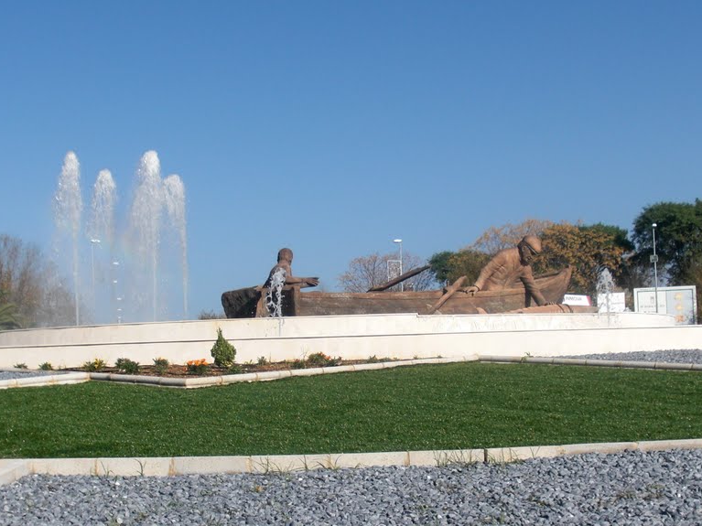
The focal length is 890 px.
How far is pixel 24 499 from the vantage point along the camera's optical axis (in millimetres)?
6575

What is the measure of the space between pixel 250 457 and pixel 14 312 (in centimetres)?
3660

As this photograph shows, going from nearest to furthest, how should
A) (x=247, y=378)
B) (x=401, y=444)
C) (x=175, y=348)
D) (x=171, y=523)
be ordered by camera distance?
(x=171, y=523)
(x=401, y=444)
(x=247, y=378)
(x=175, y=348)

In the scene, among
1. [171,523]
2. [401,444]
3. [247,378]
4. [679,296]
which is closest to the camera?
[171,523]

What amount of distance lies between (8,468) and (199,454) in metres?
1.61

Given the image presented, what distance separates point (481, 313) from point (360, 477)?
16.3 m

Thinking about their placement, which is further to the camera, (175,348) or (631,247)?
(631,247)

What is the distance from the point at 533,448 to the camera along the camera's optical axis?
7.53 m

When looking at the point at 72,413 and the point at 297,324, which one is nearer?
the point at 72,413

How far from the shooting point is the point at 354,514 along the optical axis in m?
5.88

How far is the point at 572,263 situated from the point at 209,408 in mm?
45950

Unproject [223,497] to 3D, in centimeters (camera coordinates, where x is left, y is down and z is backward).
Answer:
(92, 170, -641)

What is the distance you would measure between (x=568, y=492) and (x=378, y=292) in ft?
60.3

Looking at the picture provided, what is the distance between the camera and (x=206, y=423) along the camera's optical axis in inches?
389

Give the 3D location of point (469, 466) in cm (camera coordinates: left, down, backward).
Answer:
(-96, 163, -715)

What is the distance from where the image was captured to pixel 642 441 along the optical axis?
791 centimetres

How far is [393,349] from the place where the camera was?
17.7 m

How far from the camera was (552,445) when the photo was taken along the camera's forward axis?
7.84 meters

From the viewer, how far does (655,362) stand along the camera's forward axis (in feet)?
49.0

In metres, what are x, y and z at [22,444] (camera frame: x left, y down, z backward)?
(3.25, 1.79, -8.69)

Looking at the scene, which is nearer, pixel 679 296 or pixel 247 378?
pixel 247 378

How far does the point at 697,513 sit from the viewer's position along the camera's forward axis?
18.5 feet

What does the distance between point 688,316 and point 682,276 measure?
810 inches
